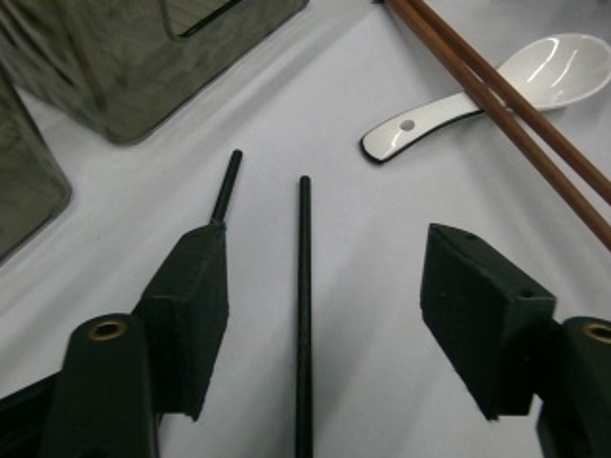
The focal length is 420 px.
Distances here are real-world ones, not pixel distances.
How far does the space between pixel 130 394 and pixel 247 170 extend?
127mm

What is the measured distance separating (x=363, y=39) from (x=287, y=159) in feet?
0.325

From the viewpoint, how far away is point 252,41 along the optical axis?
0.210 metres

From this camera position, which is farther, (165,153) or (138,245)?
(165,153)

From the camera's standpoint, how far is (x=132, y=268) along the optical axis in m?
0.143

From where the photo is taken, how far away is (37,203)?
138 millimetres

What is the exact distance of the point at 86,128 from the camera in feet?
0.572

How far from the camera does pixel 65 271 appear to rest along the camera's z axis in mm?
140

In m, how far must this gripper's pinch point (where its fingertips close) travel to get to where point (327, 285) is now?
0.036

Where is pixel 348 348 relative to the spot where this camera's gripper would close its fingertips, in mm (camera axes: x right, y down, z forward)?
(9, 32, 23)

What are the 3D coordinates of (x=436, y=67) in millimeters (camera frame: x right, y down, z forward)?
(69, -85, 220)

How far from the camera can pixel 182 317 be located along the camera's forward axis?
0.221 ft

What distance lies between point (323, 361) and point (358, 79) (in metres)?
0.142

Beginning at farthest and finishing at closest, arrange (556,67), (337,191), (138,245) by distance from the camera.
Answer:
(556,67)
(337,191)
(138,245)

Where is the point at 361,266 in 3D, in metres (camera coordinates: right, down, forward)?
(0.020, 0.014, 0.153)

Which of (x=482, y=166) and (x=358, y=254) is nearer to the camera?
(x=358, y=254)

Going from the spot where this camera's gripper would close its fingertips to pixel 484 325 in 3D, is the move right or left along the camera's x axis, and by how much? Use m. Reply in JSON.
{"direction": "right", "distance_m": 0.026}

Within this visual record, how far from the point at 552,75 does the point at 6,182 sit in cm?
23.8

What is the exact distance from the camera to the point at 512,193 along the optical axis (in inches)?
7.05

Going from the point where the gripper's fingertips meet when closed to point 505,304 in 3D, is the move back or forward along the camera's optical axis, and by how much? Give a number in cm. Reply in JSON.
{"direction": "back", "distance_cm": 4.5}

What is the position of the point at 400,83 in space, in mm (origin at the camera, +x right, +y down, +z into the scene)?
(47, -74, 211)

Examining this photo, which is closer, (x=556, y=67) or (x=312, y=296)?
(x=312, y=296)

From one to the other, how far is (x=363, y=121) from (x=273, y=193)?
0.197 feet

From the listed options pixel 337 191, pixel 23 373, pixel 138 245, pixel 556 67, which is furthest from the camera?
pixel 556 67

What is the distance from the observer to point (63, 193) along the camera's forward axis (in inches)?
5.82

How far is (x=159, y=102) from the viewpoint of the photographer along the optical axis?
170 millimetres
